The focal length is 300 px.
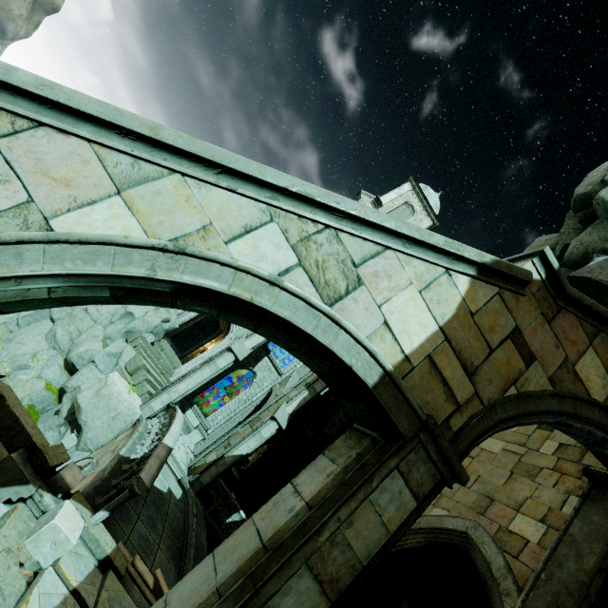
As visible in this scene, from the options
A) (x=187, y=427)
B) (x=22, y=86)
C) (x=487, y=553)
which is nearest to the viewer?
(x=22, y=86)

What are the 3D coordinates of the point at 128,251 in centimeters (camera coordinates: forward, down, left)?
(240, -42, 138)

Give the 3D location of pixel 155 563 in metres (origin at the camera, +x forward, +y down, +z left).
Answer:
(7.18, 6.14, 3.51)

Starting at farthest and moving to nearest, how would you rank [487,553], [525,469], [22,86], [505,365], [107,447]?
[107,447] > [525,469] > [487,553] > [505,365] > [22,86]

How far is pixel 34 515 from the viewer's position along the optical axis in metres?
5.11

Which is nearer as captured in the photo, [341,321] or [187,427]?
[341,321]

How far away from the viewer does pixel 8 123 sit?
7.42 feet

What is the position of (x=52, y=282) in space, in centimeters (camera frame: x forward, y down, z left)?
(226, -16, 187)

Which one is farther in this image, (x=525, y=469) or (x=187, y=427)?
(x=187, y=427)

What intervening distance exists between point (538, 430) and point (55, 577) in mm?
9519

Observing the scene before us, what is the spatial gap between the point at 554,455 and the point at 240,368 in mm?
18124

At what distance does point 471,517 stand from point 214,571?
5880mm

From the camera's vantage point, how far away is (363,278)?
3121 millimetres

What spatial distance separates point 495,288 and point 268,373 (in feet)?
65.1

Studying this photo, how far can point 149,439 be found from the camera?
381 inches

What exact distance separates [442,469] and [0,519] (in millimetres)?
6465

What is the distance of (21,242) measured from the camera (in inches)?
84.4

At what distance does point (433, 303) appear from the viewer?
3389mm

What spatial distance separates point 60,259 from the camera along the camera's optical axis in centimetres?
223

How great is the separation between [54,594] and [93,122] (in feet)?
19.4

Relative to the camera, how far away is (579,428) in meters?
4.14

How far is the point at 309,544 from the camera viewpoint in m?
2.53

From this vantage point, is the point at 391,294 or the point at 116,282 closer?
the point at 116,282
